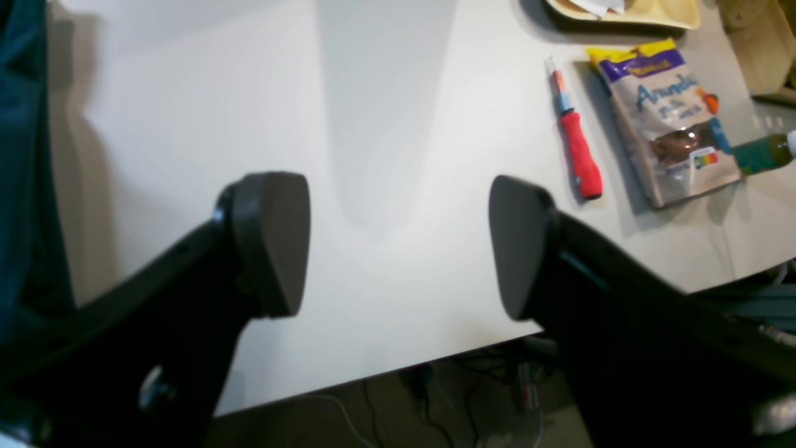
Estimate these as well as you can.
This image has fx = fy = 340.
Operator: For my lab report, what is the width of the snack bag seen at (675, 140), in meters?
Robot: 0.100 m.
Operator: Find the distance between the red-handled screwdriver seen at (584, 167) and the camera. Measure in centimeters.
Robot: 30.1 cm.
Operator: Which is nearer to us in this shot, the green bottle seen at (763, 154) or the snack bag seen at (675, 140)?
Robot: The snack bag.
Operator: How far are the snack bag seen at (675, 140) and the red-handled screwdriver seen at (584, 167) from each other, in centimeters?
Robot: 8.8 cm.
